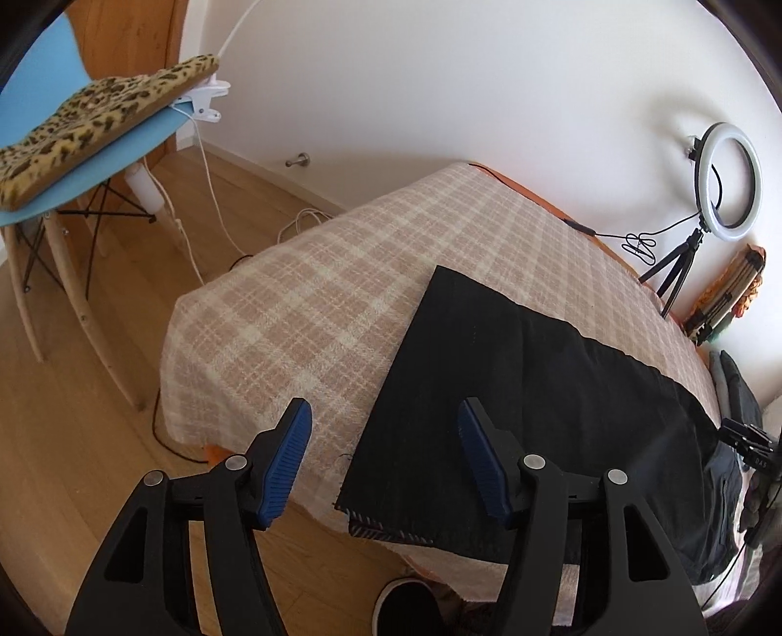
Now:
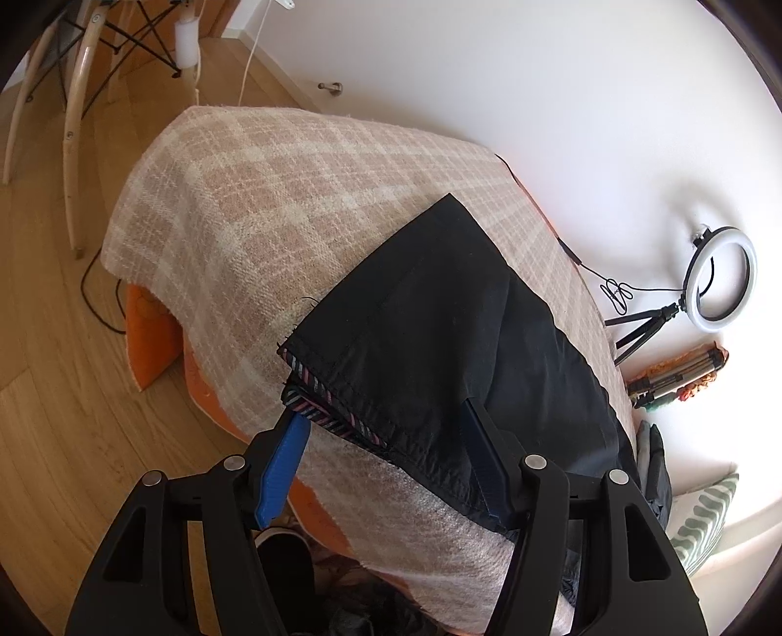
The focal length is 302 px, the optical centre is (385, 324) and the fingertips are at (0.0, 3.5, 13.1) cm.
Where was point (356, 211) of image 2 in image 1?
[356, 347]
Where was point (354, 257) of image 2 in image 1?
[368, 396]
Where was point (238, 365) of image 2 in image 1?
[315, 499]
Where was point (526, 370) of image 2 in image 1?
[558, 410]
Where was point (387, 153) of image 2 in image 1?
[365, 254]
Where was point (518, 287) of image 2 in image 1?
[532, 326]
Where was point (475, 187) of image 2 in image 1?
[462, 228]
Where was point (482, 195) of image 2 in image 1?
[472, 233]
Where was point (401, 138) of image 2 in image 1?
[373, 222]
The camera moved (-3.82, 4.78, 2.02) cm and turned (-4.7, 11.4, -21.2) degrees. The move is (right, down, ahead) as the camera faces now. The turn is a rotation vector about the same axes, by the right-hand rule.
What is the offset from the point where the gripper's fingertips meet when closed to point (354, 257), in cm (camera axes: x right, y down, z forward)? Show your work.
Match in image 1: (368, 396)
Lens distortion: small
Without the rotation = (368, 396) rotated by (4.7, -11.4, 21.2) degrees = (287, 351)
Shift in y = 351 - 257 = 94 px
Pixels from centre = 351 - 324 = 27 px
Depth = (focal length * move down - pixels from centre * move ahead) / shift = (302 * 4.78 - 27 * 2.02) / 94 = (1443.56 - 54.54) / 94 = 1389.02 / 94 = 14.8 cm
Right of the camera = (x - centre x) * depth / focal length = (354 - 385) * 14.8 / 302 = -1.5 cm
Down from the camera = (y - centre y) * depth / focal length = (257 - 324) * 14.8 / 302 = -3.3 cm
From the fingertips = (right, down, depth) - fingertips = (-1.5, -3.3, 14.8) - (0.0, 3.5, 13.1) = (-1.5, -6.8, 1.7) cm
Between the fingers? no
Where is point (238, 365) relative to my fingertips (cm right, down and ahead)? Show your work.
Match in image 1: (315, 499)
Lens distortion: too large to triangulate
Depth ≈ 13.7 cm
Right of the camera ≈ -7.3 cm
Down from the camera ≈ 2.1 cm
From the fingertips = (right, down, depth) - fingertips = (-7.3, 2.1, 13.7) - (0.0, 3.5, 13.1) = (-7.3, -1.4, 0.6) cm
Between the fingers? no
